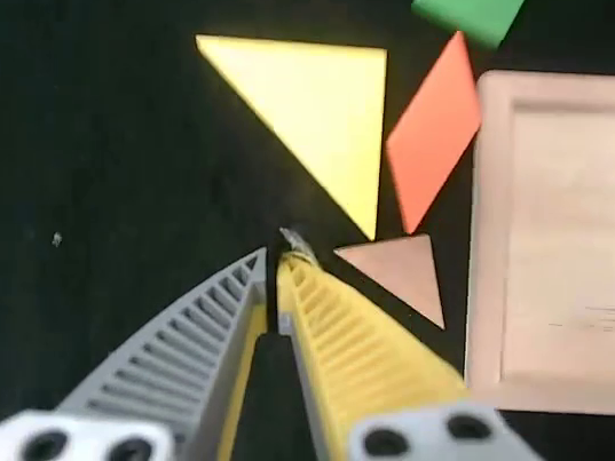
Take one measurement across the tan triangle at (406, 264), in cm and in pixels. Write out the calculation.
Actual span ≈ 2.4 cm
Endpoints: (388, 290), (427, 235)
Span in pixels = √((427 − 388)² + (290 − 235)²) = 67 px
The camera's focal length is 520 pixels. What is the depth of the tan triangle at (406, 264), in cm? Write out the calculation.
Distance = focal length × actual span / span in pixels = 520 × 2.4 / 67 = 18.6 cm
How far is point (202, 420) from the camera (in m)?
0.08
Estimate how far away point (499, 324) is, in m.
0.18
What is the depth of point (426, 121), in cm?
18.1
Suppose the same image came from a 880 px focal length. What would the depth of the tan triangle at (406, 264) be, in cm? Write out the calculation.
Distance = focal length × actual span / span in pixels = 880 × 2.4 / 67 = 31.5 cm
